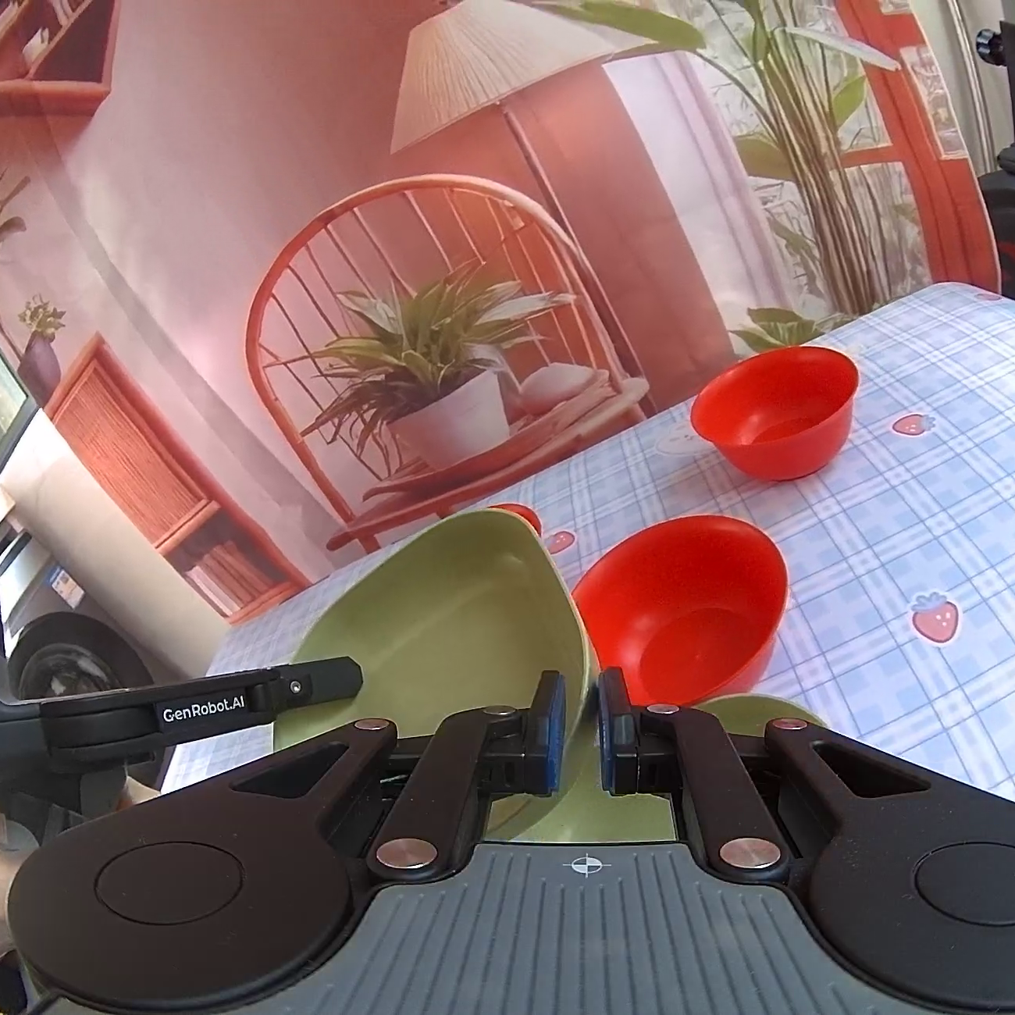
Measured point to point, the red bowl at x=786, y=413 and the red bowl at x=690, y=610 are 17.8 centimetres apart.
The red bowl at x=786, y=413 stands 5.0 centimetres high.
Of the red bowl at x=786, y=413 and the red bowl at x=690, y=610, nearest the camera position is the red bowl at x=690, y=610.
